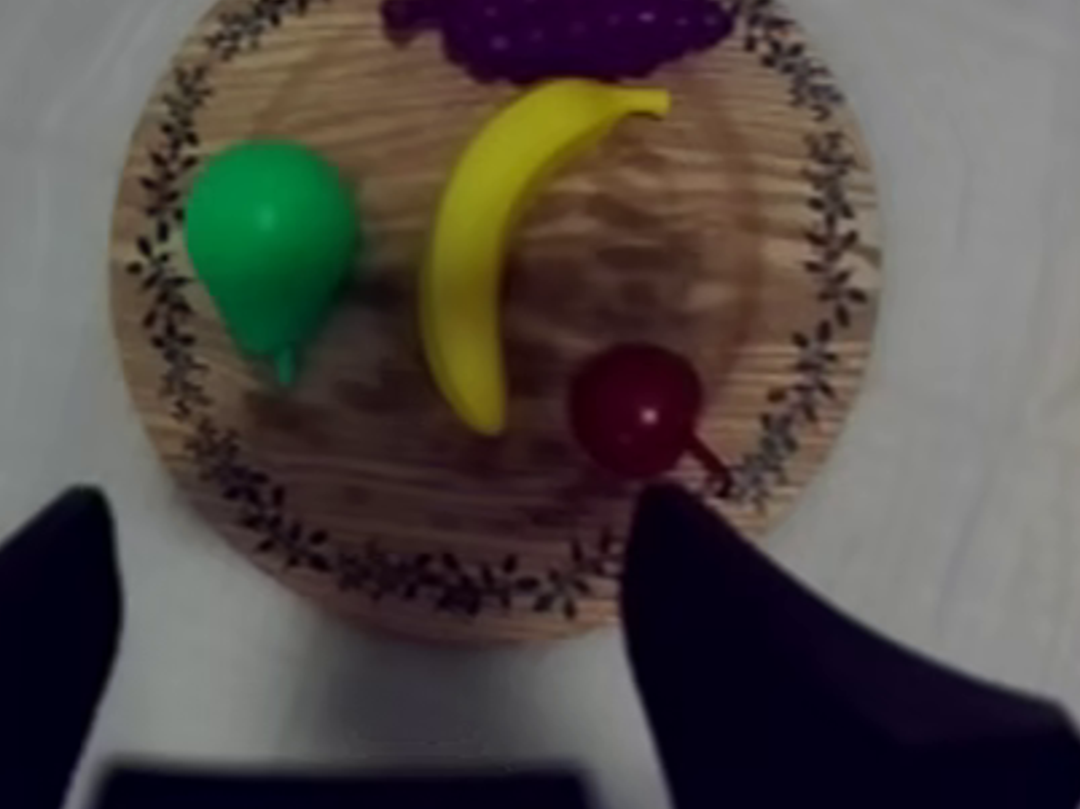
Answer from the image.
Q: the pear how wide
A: Roughly 6.4 centimeters
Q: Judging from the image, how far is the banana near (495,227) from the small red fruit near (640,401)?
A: Roughly 8.0 centimeters
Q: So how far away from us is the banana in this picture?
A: Roughly 37.0 centimeters
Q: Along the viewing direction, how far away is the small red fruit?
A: Roughly 34.9 centimeters
